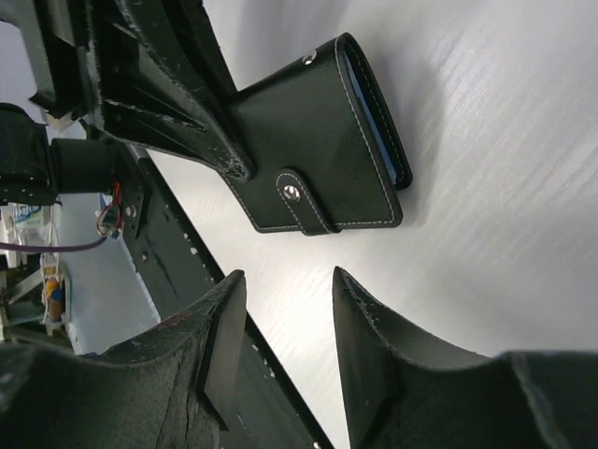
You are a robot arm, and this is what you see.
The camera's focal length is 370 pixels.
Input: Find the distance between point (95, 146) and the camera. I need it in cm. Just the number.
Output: 41.6
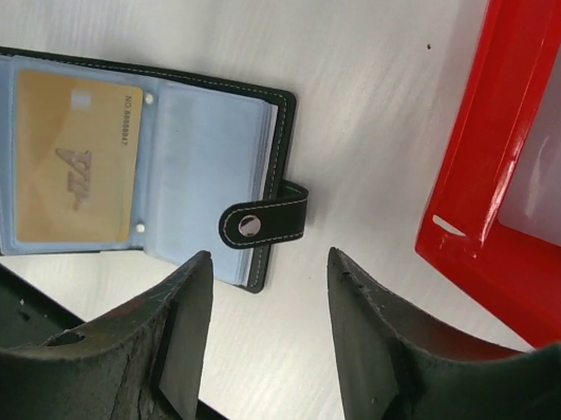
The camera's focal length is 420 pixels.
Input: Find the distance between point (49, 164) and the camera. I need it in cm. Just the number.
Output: 19.8
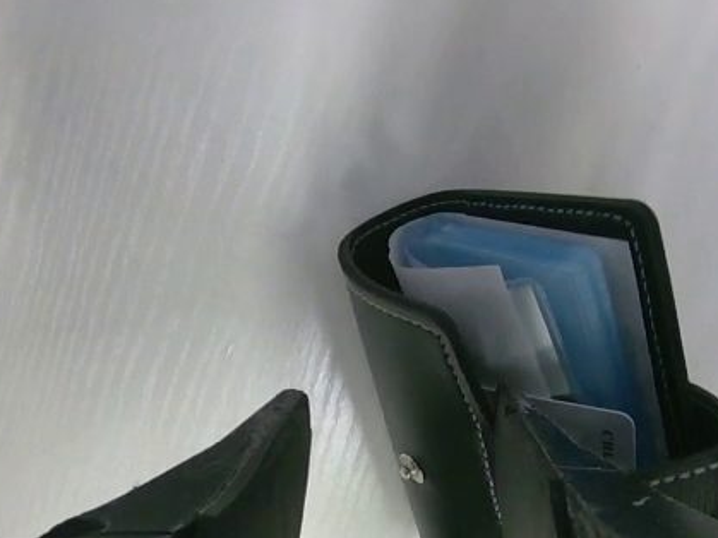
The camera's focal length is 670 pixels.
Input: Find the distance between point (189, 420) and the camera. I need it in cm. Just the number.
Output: 17.9
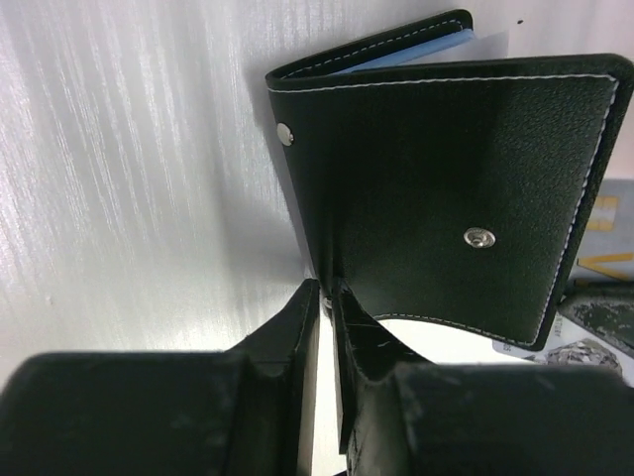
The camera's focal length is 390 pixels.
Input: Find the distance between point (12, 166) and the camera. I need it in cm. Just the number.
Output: 9.7
